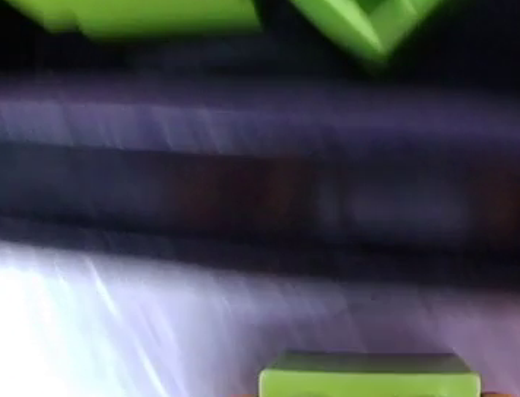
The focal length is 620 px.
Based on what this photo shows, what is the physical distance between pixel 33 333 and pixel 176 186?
0.064 metres

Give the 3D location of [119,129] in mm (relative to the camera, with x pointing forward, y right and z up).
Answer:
(66, -16, 7)

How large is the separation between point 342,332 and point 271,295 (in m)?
0.014

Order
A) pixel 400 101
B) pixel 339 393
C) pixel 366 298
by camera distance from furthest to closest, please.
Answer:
1. pixel 366 298
2. pixel 339 393
3. pixel 400 101

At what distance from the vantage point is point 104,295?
11.2cm

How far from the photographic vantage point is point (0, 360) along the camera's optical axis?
0.115 meters

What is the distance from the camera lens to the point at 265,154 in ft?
0.208

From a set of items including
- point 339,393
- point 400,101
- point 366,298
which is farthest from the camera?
point 366,298

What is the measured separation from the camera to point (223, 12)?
97 millimetres

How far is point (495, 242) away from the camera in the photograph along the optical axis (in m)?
0.066

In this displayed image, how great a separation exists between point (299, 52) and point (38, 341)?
0.246ft

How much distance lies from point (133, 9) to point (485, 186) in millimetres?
59

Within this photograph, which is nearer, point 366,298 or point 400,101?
point 400,101

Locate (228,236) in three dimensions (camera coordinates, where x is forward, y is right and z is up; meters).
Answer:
(0.073, -0.004, -0.005)

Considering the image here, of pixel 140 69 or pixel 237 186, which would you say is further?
pixel 140 69

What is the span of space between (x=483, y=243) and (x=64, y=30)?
89 mm

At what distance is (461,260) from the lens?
2.72 inches

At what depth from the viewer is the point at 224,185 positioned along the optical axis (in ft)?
0.222

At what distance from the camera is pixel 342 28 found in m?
0.087

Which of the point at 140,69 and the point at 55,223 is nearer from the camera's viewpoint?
the point at 55,223

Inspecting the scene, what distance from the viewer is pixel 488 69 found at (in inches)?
3.94

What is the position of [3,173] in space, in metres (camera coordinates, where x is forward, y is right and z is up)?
(0.074, -0.033, 0.002)
